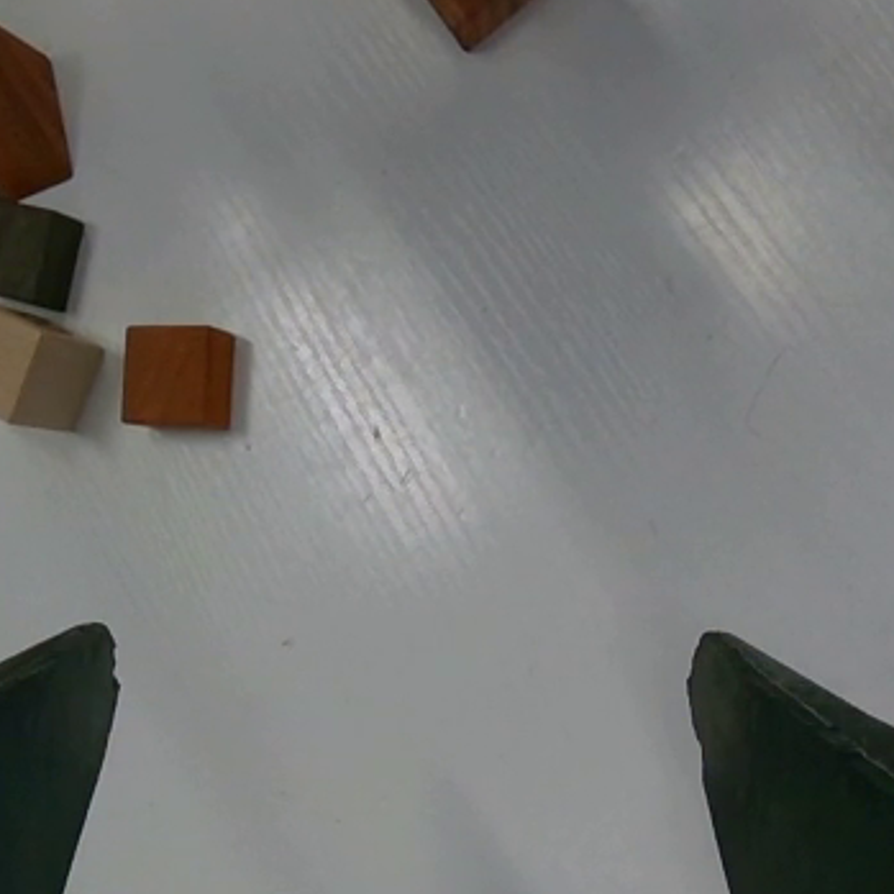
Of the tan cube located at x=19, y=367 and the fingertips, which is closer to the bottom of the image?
the fingertips
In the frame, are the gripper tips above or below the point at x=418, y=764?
above
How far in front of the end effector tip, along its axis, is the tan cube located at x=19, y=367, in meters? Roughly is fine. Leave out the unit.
0.14
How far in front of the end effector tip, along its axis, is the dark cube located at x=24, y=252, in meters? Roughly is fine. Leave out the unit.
0.19
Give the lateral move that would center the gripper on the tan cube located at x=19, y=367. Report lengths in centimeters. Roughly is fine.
left by 12
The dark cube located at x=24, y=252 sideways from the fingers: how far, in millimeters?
left by 126
